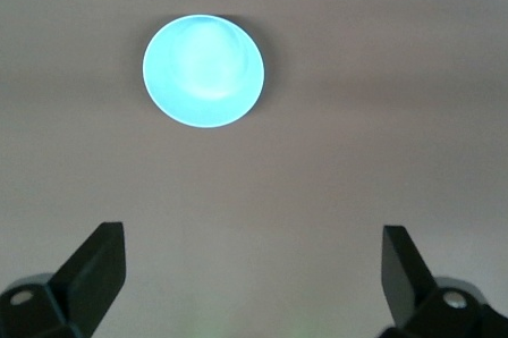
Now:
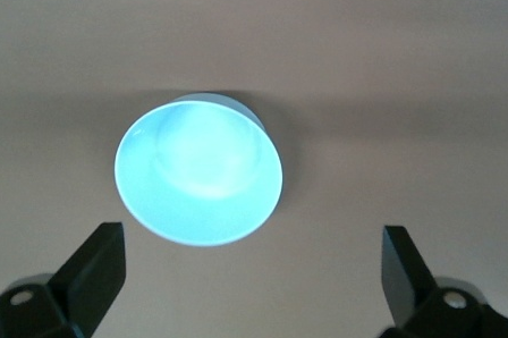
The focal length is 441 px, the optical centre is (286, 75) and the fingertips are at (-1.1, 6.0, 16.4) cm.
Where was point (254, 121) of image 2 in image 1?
[244, 35]
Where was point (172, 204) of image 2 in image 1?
[182, 101]
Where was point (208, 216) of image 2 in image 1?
[206, 110]
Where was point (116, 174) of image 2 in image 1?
[143, 72]
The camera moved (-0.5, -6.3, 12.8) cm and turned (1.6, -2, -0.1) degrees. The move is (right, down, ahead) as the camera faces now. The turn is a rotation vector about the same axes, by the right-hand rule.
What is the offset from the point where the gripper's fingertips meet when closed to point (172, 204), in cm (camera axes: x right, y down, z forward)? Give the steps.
In image 1: (182, 101)
Lens distortion: small
Corrected for the turn = (182, 101) rotated by (-1.6, 2, 0.1) degrees = (198, 113)
Parallax in y = 113 - 204 = -91 px
Pixels from centre = 113 - 75 = 38 px
Depth = (focal length · move down - pixels from centre · move ahead) / parallax = (441 · (-6.3) - 38 · 12.8) / (-91) = (-2778.3 - 486.4) / (-91) = -3264.7 / (-91) = 35.9 cm
Right of the camera = (x - centre x) · depth / focal length = (172 - 286) · 35.9 / 441 = -9.3 cm
Down from the camera = (y - centre y) · depth / focal length = (204 - 75) · 35.9 / 441 = 10.5 cm
From the fingertips = (right, down, depth) - fingertips = (-9.3, 10.5, 35.9) - (-1.1, 6.0, 16.4) = (-8.2, 4.5, 19.5) cm
Between the fingers? no
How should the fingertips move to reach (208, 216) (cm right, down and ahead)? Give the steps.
In image 1: (206, 110)
Lens distortion: small
Corrected for the turn = (206, 110) rotated by (-1.6, 2, 0.1) degrees = (222, 122)
Parallax in y = 122 - 216 = -94 px
Pixels from centre = 122 - 75 = 47 px
Depth = (focal length · move down - pixels from centre · move ahead) / parallax = (441 · (-6.3) - 47 · 12.8) / (-94) = (-2778.3 - 601.6) / (-94) = -3379.9 / (-94) = 36.0 cm
Right of the camera = (x - centre x) · depth / focal length = (208 - 286) · 36.0 / 441 = -6.4 cm
Down from the camera = (y - centre y) · depth / focal length = (216 - 75) · 36.0 / 441 = 11.5 cm
From the fingertips = (right, down, depth) - fingertips = (-6.4, 11.5, 36.0) - (-1.1, 6.0, 16.4) = (-5.3, 5.5, 19.6) cm
Between the fingers? no
